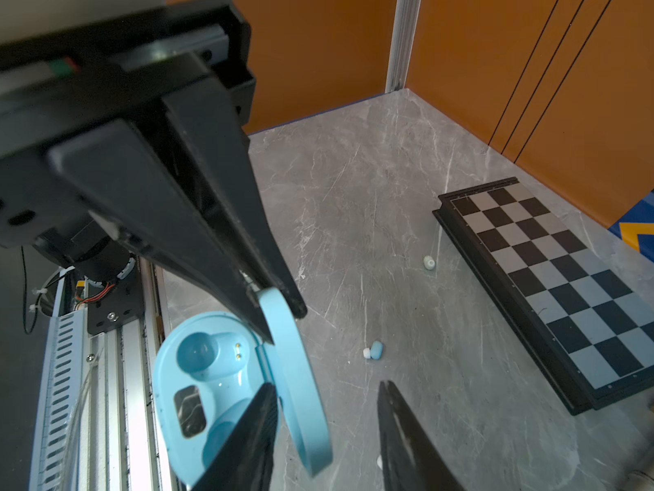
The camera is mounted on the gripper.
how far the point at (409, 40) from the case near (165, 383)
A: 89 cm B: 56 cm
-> A
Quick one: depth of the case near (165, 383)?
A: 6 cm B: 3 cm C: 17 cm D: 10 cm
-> D
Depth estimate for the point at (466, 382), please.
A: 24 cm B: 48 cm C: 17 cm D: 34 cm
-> D
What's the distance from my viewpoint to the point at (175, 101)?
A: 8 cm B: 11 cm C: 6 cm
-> A
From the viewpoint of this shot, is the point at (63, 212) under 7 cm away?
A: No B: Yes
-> A
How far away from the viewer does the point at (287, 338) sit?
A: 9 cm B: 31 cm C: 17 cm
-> A
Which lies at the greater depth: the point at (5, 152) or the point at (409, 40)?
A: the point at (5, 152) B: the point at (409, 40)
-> B
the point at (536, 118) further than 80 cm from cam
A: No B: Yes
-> A
